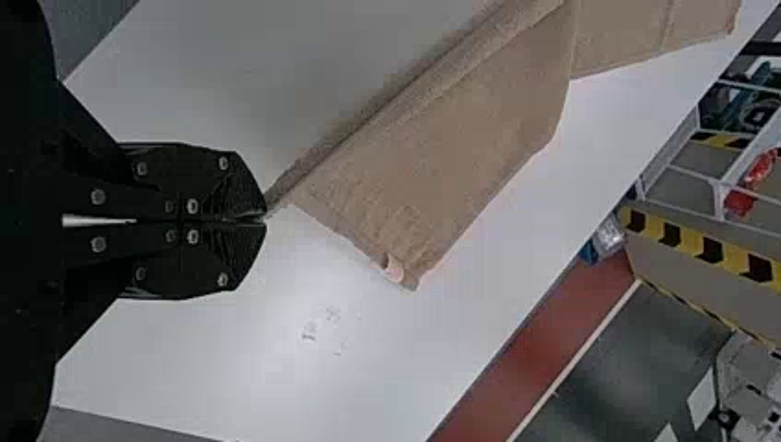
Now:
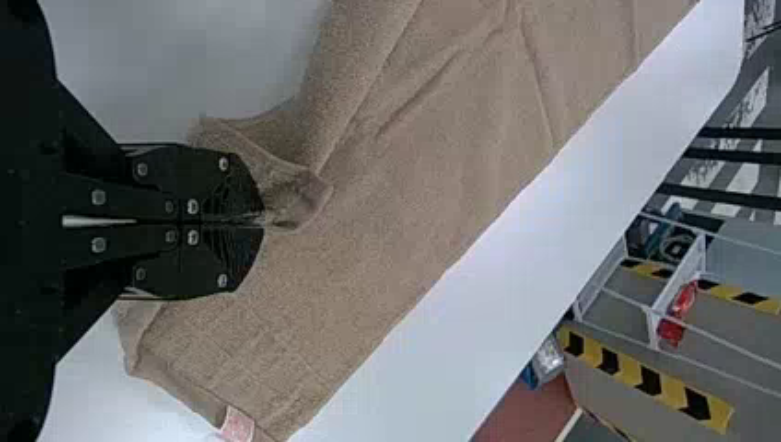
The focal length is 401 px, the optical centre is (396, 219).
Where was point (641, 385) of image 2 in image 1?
[703, 255]
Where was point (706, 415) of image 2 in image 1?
[768, 277]
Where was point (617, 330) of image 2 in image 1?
[682, 205]
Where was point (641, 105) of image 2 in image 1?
out of view
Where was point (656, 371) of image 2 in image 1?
[719, 240]
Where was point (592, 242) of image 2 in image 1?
[653, 129]
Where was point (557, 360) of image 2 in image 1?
[617, 237]
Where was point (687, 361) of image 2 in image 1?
[755, 230]
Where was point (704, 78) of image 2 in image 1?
out of view
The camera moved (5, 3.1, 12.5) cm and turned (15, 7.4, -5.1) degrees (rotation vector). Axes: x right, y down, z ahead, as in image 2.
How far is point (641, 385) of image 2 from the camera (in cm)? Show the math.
Match in image 1: (703, 255)
Lens distortion: small
Corrected for the turn = (703, 255) rotated by (-15, -7.4, 5.1) degrees = (636, 383)
Parallax in x = 636 - 641 = -5 px, too small to triangulate
Depth by eye ≈ 190.0 cm
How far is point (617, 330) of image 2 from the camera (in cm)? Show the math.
Match in image 1: (682, 205)
Lens distortion: small
Corrected for the turn = (682, 205) rotated by (-15, -7.4, 5.1) degrees = (613, 331)
Parallax in x = 613 - 617 = -4 px, too small to triangulate
Depth by eye ≈ 209.7 cm
